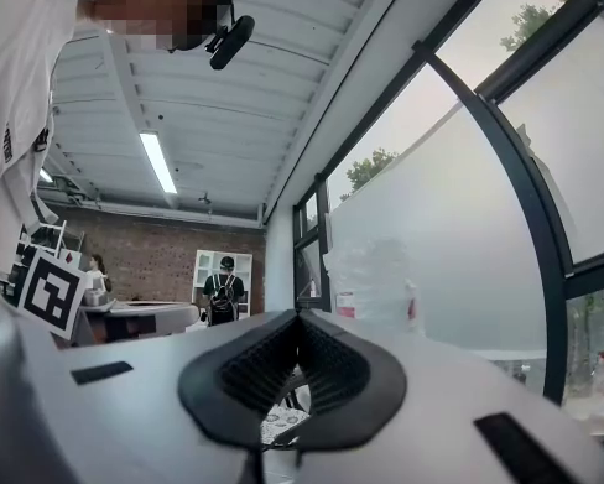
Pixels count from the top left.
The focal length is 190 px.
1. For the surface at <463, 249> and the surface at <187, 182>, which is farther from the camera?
surface at <187, 182>
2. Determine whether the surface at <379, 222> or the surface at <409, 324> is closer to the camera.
surface at <409, 324>
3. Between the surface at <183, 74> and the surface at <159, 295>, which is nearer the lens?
surface at <183, 74>
